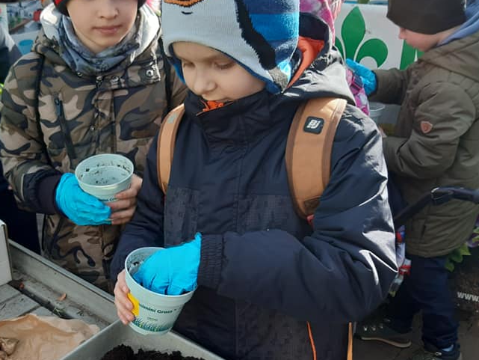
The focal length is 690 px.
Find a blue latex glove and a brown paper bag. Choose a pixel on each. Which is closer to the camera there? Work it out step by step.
Blue latex glove: pixel (172, 269), depth ~ 103.1 cm
Brown paper bag: pixel (26, 356), depth ~ 127.6 cm
Compare the depths: 103.1 < 127.6
Closer: blue latex glove
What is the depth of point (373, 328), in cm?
227.2
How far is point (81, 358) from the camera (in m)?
1.149
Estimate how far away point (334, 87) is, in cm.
107.4
